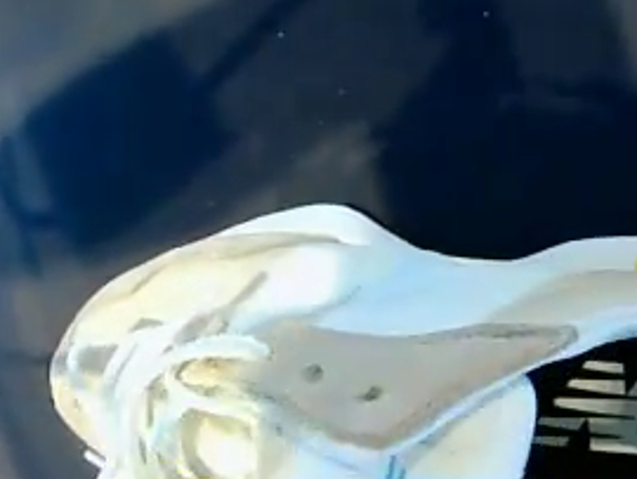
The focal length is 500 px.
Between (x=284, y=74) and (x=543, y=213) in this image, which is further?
(x=284, y=74)

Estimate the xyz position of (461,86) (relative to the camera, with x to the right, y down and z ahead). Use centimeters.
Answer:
(5.1, -5.7, 17.2)

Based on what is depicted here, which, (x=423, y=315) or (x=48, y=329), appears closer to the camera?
(x=423, y=315)

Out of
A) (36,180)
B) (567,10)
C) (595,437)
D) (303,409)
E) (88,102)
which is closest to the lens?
(303,409)

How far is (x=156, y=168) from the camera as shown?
0.744ft

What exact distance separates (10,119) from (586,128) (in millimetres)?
317

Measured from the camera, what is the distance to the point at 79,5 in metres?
0.243

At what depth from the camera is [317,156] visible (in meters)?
0.196

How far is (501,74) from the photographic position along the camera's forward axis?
0.543 ft

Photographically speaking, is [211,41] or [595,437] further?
[211,41]

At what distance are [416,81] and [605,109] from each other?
70mm

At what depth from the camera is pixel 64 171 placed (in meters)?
0.253

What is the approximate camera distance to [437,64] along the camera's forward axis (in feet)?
0.571

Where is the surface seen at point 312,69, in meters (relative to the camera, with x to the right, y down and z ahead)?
(-0.003, -0.069, 0.193)

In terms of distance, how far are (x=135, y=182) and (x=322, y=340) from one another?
16.8 centimetres

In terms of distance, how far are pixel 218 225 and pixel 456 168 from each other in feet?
0.340

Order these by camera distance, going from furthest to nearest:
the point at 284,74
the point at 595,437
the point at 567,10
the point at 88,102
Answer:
the point at 88,102
the point at 284,74
the point at 567,10
the point at 595,437

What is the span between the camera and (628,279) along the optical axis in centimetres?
9.4

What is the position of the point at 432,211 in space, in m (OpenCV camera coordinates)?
(0.042, -0.011, 0.180)

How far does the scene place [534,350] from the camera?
0.077m

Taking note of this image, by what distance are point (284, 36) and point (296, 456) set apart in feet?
0.543

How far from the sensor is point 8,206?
279 millimetres

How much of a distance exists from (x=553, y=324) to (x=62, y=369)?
17.5 cm
